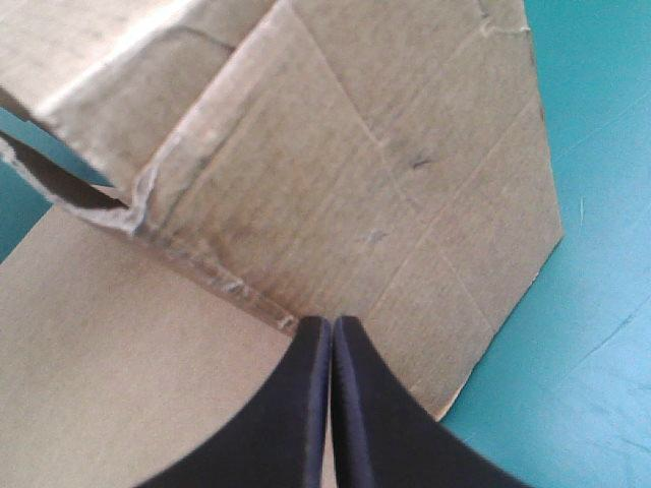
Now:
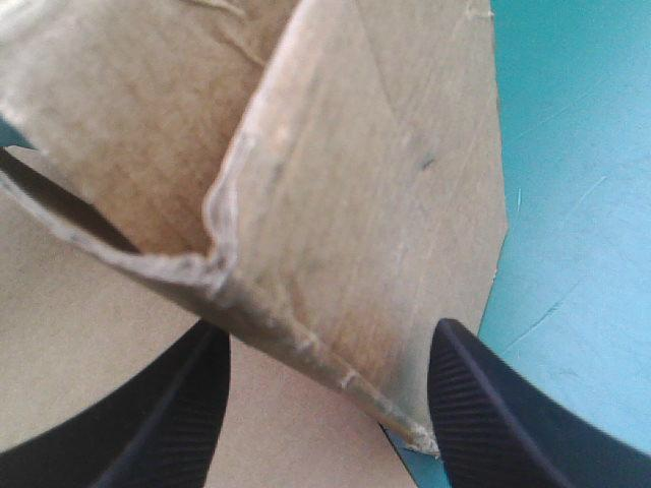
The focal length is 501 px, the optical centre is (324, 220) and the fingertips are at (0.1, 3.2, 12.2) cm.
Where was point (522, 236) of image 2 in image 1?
[584, 245]
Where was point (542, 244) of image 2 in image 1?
[610, 255]
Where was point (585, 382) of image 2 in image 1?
out of view
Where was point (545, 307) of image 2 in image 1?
[617, 320]
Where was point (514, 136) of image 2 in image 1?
[570, 145]
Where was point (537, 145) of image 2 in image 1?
[596, 153]
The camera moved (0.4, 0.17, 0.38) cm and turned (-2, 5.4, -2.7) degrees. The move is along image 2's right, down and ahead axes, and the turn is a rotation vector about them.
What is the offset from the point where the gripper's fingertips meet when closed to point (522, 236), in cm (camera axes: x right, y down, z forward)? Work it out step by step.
Match in image 1: (584, 245)
Lens distortion: small
Corrected for the turn = (584, 245) rotated by (2, -5.4, 2.7) degrees = (525, 237)
Disparity in x = 525 − 522 = 3 px, too small to triangulate
Depth ≈ 22.8 cm
Right of the camera = (x − centre x) × depth ÷ focal length = (522 − 324) × 22.8 ÷ 501 = 9.0 cm
Down from the camera = (y − centre y) × depth ÷ focal length = (236 − 220) × 22.8 ÷ 501 = 0.7 cm
From the fingertips = (right, down, depth) − fingertips = (9.0, 0.7, 22.8) − (0.1, 3.2, 12.2) = (8.9, -2.5, 10.6) cm
Would closing now pinch that exact spot? no
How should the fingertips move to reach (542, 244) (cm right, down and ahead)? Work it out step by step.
Match in image 1: (610, 255)
Lens distortion: small
Corrected for the turn = (610, 255) rotated by (2, -5.4, 2.7) degrees = (548, 248)
Disparity in x = 548 − 542 = 6 px, too small to triangulate
Depth ≈ 22.3 cm
Right of the camera = (x − centre x) × depth ÷ focal length = (542 − 324) × 22.3 ÷ 501 = 9.7 cm
Down from the camera = (y − centre y) × depth ÷ focal length = (244 − 220) × 22.3 ÷ 501 = 1.1 cm
From the fingertips = (right, down, depth) − fingertips = (9.7, 1.1, 22.3) − (0.1, 3.2, 12.2) = (9.6, -2.1, 10.1) cm
Would closing now pinch that exact spot? no
